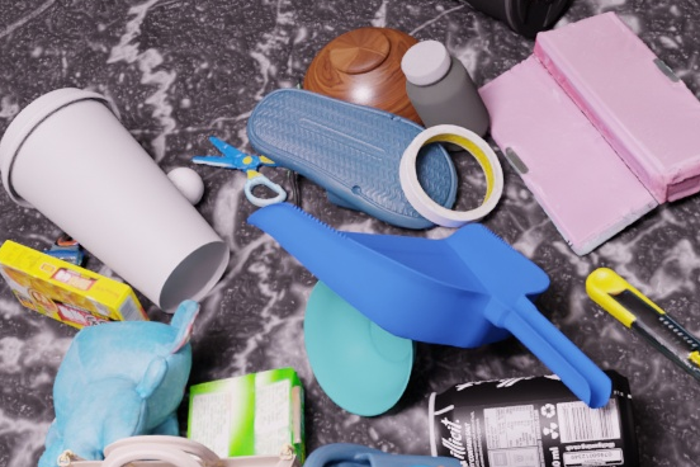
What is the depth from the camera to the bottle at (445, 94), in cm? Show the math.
Opposite edges: (430, 39), (483, 137)
Real span across the line of sight ~ 10.3 cm
Span in pixels = sqrt((483 - 430)**2 + (137 - 39)**2) = 111 px
Focal length ~ 1160 px
Depth = focal length * real span / span in pixels = 1160 * 10.3 / 111 = 107.6 cm
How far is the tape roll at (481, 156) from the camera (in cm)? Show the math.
Opposite edges: (398, 176), (503, 176)
Real span across the line of sight ~ 9.5 cm
Span in pixels = 503 - 398 = 105 px
Depth = focal length * real span / span in pixels = 1160 * 9.5 / 105 = 105.0 cm
